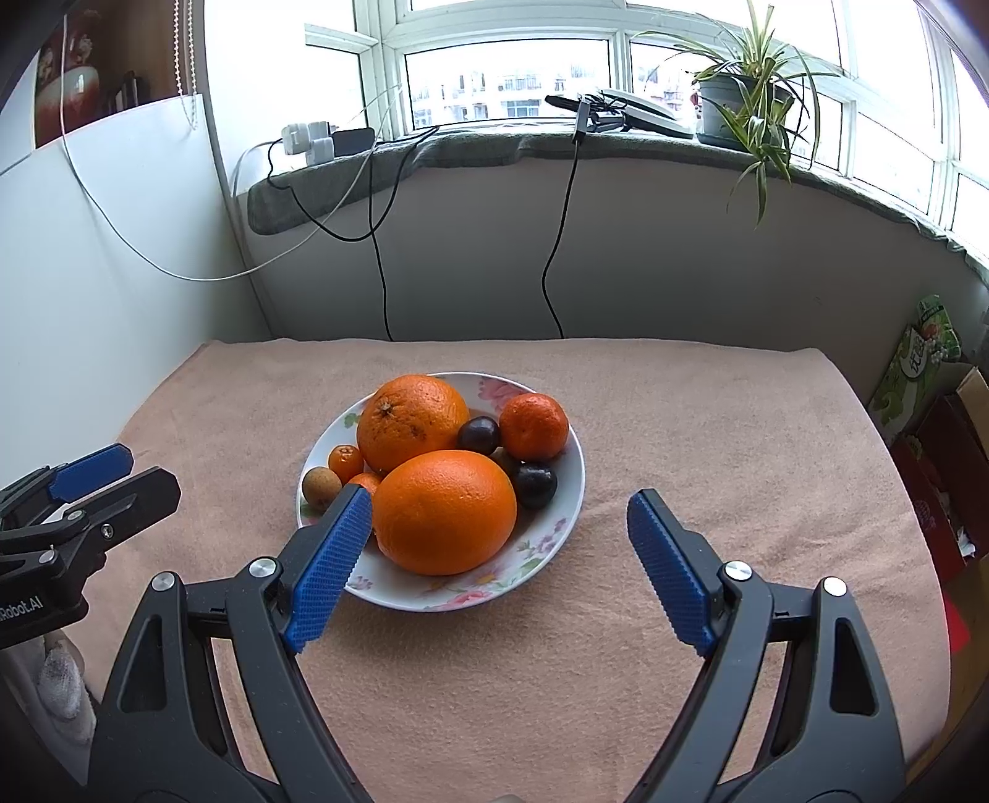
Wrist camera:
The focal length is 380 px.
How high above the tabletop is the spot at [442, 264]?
roughly 3.1 cm
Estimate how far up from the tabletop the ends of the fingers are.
roughly 9.3 cm
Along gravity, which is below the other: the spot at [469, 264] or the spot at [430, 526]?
the spot at [469, 264]
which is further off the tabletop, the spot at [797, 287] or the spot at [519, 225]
the spot at [519, 225]
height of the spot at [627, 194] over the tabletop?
roughly 11.7 cm
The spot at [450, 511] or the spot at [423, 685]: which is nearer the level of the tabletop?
the spot at [423, 685]
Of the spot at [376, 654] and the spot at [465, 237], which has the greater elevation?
the spot at [465, 237]
